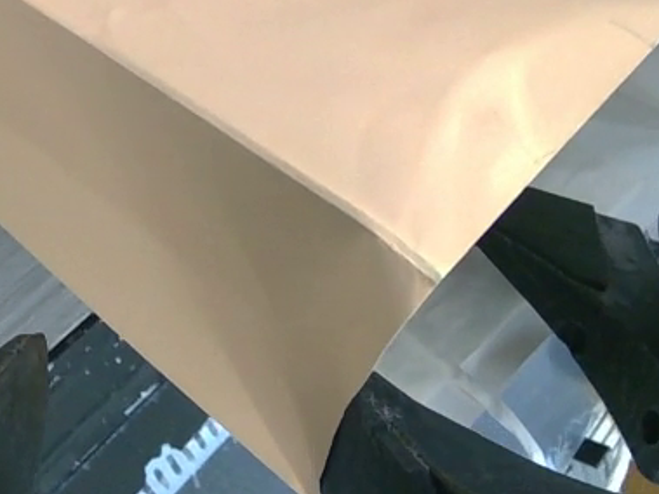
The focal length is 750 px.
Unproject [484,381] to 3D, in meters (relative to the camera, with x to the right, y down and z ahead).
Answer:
(0.043, 0.039, 0.226)

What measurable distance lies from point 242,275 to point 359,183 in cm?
2.9

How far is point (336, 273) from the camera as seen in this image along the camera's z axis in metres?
0.100

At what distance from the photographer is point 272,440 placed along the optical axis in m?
0.137

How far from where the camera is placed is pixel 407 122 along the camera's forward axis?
98mm

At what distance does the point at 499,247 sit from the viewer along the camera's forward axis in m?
0.220

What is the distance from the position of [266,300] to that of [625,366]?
0.366 feet

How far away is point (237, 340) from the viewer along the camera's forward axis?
125mm

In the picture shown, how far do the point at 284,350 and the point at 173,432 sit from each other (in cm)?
34.2

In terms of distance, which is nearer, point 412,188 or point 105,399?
point 412,188

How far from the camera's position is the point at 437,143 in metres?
0.097

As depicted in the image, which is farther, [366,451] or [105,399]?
[105,399]

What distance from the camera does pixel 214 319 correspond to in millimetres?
126

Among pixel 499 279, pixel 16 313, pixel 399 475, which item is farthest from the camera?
pixel 16 313

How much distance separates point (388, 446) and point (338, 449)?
27mm

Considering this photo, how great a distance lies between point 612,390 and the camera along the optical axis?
19.4 cm

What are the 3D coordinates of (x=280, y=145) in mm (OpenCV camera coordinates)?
(-6, -13, 96)

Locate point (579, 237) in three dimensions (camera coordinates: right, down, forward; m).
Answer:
(0.067, -0.003, 0.223)

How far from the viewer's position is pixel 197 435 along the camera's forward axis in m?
0.450

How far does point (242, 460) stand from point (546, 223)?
31.6 cm

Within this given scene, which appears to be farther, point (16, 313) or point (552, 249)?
point (16, 313)

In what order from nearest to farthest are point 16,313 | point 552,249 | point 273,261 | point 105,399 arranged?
point 273,261
point 552,249
point 16,313
point 105,399
